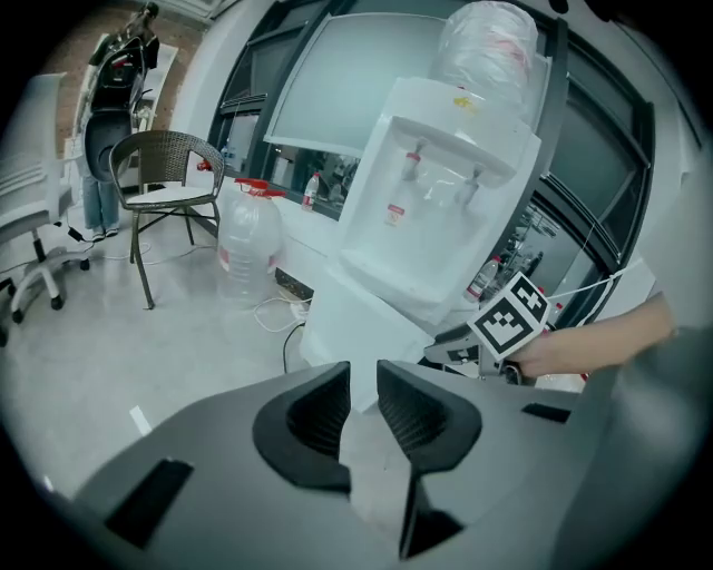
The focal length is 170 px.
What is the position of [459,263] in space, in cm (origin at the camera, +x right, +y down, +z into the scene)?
(20.5, -3.9, 30.7)

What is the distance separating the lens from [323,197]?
106.0 centimetres

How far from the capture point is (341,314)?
40.8 centimetres

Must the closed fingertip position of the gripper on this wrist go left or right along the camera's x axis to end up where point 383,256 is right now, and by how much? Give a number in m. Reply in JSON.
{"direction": "right", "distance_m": 0.050}

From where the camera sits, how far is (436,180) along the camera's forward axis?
27.8cm

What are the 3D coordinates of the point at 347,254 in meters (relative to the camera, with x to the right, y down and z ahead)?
(-0.023, -0.062, 0.358)

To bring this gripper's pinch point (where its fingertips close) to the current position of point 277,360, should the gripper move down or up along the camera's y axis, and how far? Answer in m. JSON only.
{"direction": "down", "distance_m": 0.228}

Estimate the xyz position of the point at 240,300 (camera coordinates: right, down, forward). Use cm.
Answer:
(-50.8, 7.5, 64.0)

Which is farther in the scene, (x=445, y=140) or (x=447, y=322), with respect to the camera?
(x=447, y=322)

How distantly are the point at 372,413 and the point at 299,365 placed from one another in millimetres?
312

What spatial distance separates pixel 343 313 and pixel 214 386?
0.473m

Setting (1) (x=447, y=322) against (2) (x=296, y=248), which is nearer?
(1) (x=447, y=322)

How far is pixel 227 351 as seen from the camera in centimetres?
48.4

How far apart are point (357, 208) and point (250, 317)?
2.057ft

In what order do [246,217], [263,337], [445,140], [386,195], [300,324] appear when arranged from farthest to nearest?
[300,324], [263,337], [246,217], [386,195], [445,140]

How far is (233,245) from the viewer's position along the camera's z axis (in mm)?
532

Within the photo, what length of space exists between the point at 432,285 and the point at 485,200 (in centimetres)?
20.0

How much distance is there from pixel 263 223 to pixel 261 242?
2.81 inches

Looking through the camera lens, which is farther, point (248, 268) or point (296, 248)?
point (296, 248)

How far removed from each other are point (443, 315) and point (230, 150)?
7.071ft

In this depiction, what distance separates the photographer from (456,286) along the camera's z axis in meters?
0.313

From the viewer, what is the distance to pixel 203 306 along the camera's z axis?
0.564 m

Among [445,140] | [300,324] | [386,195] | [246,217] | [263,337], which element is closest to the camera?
[445,140]

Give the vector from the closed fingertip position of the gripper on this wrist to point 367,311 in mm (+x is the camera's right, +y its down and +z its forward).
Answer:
(13, 10, 262)

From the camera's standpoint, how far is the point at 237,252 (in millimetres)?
546

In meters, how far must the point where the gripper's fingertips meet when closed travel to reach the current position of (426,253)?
0.283

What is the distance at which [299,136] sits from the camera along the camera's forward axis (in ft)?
2.938
